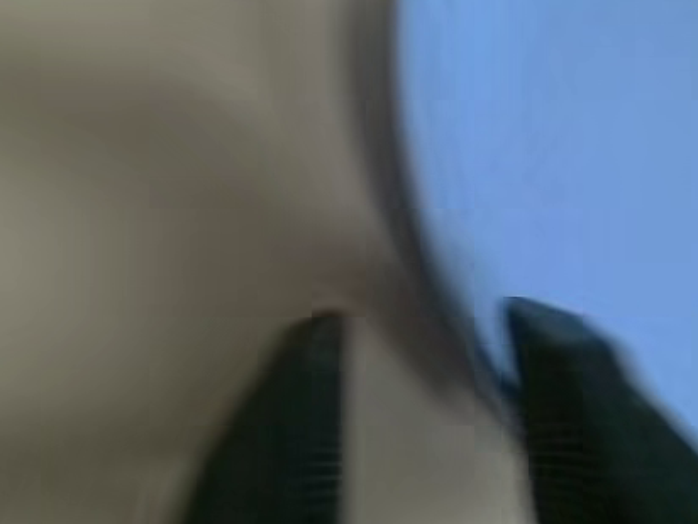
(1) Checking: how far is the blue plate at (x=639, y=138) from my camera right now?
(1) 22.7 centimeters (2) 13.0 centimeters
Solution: (2)
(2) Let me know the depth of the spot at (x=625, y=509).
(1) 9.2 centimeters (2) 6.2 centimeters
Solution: (2)
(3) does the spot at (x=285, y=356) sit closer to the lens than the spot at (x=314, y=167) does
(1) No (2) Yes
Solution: (2)
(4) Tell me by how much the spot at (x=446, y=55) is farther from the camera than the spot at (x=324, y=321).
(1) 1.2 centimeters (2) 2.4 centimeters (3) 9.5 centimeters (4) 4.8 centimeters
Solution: (2)
